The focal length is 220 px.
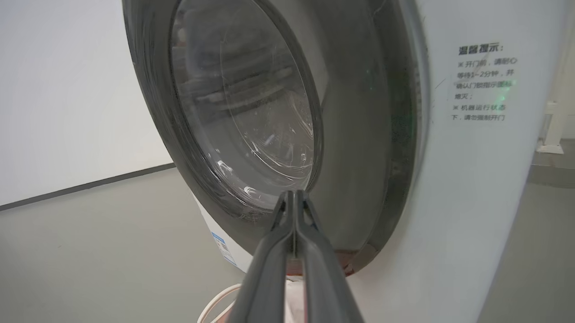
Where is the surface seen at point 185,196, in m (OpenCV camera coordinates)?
(-0.539, 0.197, 1.170)

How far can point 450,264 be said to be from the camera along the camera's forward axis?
0.197m

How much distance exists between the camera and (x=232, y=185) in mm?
430

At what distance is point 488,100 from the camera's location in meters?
0.133

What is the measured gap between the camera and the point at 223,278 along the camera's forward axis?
0.661m

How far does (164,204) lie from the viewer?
1.138m

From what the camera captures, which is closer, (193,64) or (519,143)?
(519,143)

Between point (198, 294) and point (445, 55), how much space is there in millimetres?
757

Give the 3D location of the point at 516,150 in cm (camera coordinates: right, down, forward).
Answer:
(14.6, -0.6, 13.4)

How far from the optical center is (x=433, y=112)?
157mm

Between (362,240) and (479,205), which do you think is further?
(362,240)

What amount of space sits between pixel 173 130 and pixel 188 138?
3.2cm

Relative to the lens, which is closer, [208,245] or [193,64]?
[193,64]

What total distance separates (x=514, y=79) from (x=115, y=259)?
1.154 m

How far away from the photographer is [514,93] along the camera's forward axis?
0.408 ft

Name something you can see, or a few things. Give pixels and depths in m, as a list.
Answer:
- printed notice [483,82]: 0.132 m

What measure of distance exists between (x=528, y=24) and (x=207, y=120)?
432 mm

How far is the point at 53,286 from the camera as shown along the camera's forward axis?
74.7 centimetres
